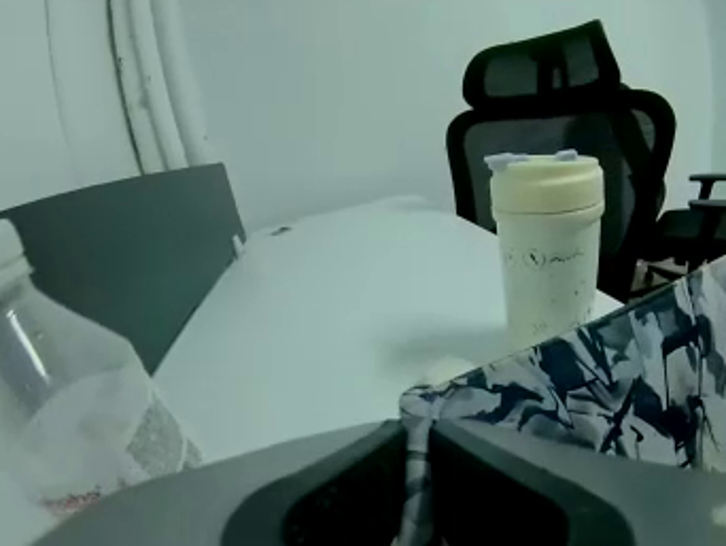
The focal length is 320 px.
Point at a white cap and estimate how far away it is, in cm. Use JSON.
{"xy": [563, 181], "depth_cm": 22.0}
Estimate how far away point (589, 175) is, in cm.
22.2
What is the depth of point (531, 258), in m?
0.24
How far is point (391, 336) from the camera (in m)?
0.38
